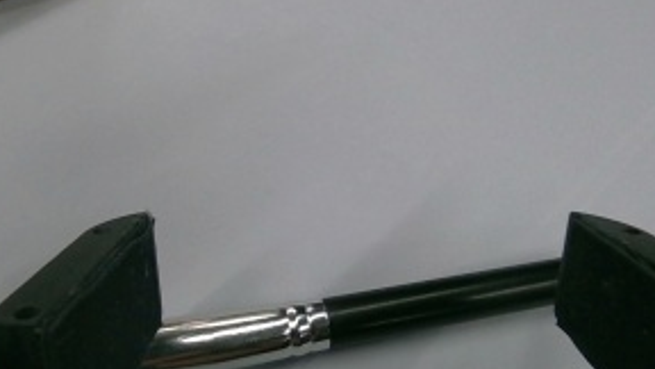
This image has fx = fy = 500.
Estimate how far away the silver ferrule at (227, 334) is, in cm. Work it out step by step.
True size ≈ 1.1 cm
Edges: (225, 317), (233, 367)
Size in pixels = √((233 - 225)² + (367 - 317)²) = 51 px
Distance from the camera = focal length · true size / size in pixels = 500 · 1.1 / 51 = 10.8 cm
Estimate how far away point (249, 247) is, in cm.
13.4
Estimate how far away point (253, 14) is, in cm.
17.7
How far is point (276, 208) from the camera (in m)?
0.14
